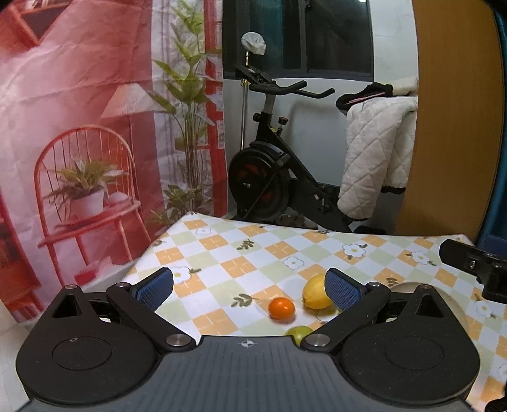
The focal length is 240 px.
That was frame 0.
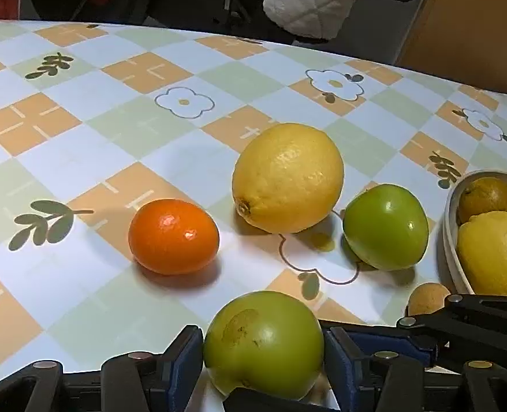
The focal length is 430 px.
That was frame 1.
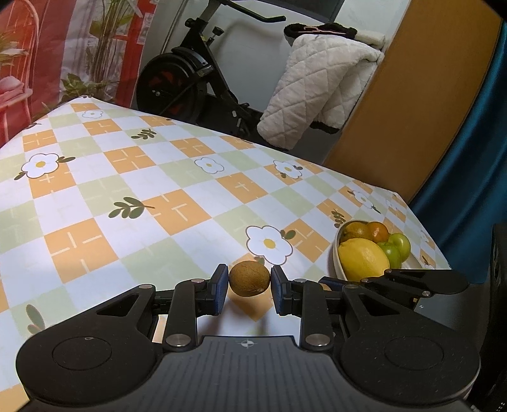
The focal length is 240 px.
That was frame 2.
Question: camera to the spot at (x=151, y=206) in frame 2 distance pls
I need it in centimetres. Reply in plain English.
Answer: 23.1 cm.

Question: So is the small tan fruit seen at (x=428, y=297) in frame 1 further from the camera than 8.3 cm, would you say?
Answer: Yep

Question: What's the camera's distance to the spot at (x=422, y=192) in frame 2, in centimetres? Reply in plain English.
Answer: About 60.2 cm.

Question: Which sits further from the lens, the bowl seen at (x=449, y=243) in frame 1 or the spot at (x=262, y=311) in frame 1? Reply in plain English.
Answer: The farther one is the bowl seen at (x=449, y=243) in frame 1.

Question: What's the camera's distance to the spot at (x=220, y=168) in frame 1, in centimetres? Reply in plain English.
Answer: Around 26.7 cm.

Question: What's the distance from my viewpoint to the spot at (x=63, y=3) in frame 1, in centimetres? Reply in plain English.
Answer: 107.5 cm, roughly.

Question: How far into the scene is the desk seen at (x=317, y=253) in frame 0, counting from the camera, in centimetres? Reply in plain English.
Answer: I'd say 50.8 cm.

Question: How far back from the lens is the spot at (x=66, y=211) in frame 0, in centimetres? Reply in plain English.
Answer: Roughly 65.7 cm.

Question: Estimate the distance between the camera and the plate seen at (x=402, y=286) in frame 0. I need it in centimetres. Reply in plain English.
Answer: Somewhere near 35.5 cm.

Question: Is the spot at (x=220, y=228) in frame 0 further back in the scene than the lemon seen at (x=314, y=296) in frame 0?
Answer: Yep

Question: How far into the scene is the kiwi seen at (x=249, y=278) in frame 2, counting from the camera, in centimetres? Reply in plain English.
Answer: 14.9 cm, roughly.

